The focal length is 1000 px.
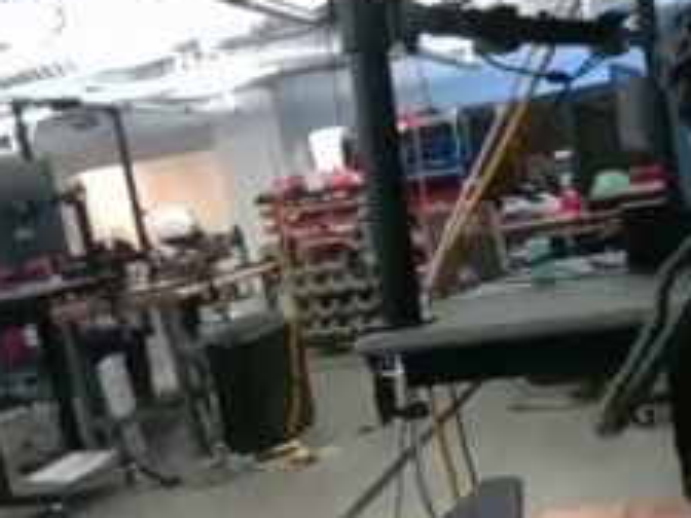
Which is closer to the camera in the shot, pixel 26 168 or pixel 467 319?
pixel 467 319

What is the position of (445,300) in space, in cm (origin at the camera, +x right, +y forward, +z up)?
(13.4, 130.7, -5.5)

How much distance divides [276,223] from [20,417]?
5.275ft

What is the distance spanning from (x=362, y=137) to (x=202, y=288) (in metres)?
3.96

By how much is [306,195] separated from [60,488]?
178.8cm

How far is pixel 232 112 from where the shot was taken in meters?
5.44

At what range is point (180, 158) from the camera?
5451 mm

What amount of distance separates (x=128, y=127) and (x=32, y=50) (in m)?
0.61

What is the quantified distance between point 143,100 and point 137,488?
205.0cm

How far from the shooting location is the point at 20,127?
5443mm

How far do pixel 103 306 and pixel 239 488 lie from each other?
1.13m

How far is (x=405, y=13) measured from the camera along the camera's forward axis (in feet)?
4.00

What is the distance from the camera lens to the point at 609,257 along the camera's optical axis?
1451 mm

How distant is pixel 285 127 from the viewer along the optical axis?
17.466 ft

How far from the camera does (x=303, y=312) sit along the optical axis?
521.2 cm

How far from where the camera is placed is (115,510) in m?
4.32

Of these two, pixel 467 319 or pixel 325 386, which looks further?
pixel 325 386

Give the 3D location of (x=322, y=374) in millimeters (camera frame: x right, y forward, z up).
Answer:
(-105, 5438, -622)

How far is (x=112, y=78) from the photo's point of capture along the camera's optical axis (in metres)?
5.60

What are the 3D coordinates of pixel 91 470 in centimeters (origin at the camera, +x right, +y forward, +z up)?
(-107.1, 452.2, -91.9)
